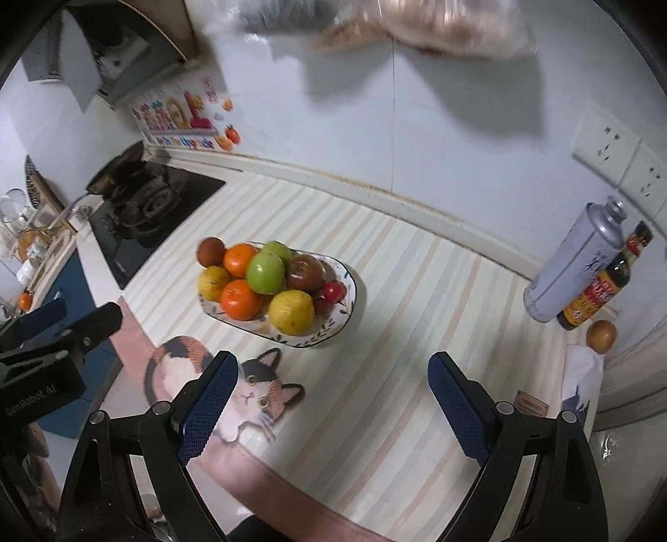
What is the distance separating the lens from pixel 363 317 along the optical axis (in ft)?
1.254

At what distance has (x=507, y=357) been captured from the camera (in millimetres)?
317

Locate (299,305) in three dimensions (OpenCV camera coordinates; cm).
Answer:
(-4.1, 2.8, 32.9)

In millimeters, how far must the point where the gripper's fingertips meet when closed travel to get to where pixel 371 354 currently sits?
237

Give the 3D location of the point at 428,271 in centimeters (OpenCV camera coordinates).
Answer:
(16.2, -2.1, 41.3)

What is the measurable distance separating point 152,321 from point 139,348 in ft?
0.204

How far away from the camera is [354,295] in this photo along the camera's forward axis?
14.58 inches

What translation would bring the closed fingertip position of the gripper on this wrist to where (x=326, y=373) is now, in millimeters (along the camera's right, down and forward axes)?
(-9, 88, 214)

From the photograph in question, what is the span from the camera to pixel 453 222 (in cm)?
41.0

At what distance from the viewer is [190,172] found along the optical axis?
0.699 meters

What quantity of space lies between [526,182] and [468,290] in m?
0.201

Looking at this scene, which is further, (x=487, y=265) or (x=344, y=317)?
(x=487, y=265)

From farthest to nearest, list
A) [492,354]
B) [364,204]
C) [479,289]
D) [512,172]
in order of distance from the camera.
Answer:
[364,204]
[479,289]
[492,354]
[512,172]

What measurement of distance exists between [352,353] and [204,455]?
277mm

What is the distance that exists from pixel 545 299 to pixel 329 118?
1.542 ft

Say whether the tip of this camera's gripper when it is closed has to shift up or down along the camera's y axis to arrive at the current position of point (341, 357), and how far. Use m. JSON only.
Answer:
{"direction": "down", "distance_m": 0.068}

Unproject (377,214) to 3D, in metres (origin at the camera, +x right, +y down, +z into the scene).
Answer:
(0.090, -0.138, 0.492)

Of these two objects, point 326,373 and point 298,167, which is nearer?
point 326,373

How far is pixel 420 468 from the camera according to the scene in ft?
0.841

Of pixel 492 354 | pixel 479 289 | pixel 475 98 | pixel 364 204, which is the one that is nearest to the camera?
pixel 475 98

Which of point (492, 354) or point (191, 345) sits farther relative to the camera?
point (191, 345)

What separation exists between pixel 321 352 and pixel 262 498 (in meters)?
0.237

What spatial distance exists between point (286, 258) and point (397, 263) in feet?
0.607

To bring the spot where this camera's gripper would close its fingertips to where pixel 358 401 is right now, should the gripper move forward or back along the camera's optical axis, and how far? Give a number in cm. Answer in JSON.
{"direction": "forward", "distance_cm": 18.9}

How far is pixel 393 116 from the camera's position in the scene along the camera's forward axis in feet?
1.059

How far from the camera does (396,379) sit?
0.328 meters

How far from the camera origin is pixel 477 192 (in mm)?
342
